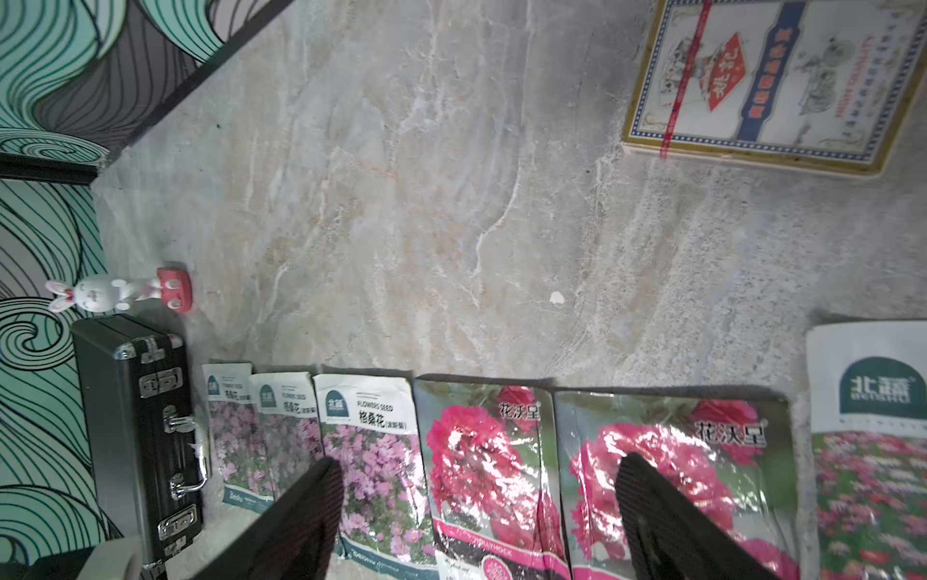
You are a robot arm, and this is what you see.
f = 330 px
Give me the fingertip distance to the magenta hollyhock packet @ (487,426).
a. 18.9 cm b. 12.9 cm c. 8.8 cm
Answer: b
